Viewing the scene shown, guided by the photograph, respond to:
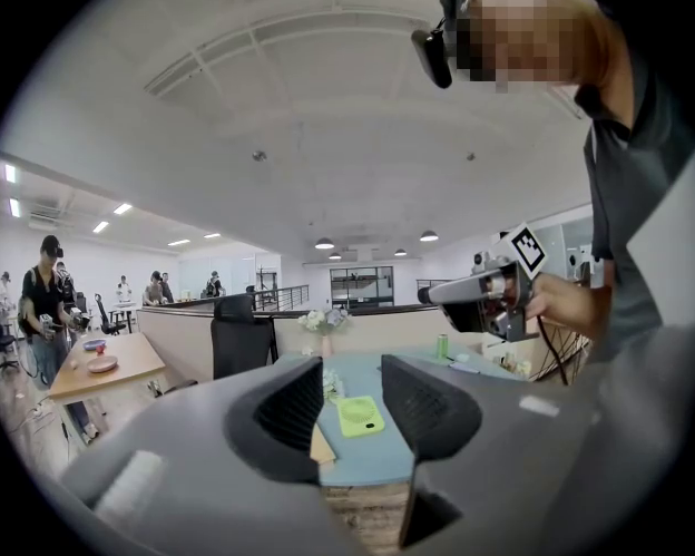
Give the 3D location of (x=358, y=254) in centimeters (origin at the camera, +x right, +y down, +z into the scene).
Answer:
(44.2, -97.7, 690.8)

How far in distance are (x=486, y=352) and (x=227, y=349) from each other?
1687mm

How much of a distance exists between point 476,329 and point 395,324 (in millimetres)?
860

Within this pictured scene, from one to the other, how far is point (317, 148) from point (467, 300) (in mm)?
3133

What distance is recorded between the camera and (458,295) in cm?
18.8

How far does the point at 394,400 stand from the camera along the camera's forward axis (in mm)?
78

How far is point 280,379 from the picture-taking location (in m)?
0.07

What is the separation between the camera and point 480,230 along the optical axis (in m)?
3.76

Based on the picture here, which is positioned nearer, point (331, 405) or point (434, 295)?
point (434, 295)

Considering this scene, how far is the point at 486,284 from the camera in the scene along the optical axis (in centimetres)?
17.7

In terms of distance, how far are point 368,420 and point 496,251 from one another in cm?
57.0

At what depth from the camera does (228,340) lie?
92.3cm

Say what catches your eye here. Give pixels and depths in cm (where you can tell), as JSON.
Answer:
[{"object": "green fan", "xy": [359, 417], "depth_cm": 45.4}, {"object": "tan book", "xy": [321, 445]}]

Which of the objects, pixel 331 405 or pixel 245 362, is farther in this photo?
pixel 245 362

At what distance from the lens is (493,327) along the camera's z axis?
0.20 metres

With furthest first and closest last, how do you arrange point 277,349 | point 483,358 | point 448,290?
point 277,349, point 483,358, point 448,290

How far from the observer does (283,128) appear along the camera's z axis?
188.4 cm

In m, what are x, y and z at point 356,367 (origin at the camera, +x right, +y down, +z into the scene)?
(0.051, 0.483, 0.845)
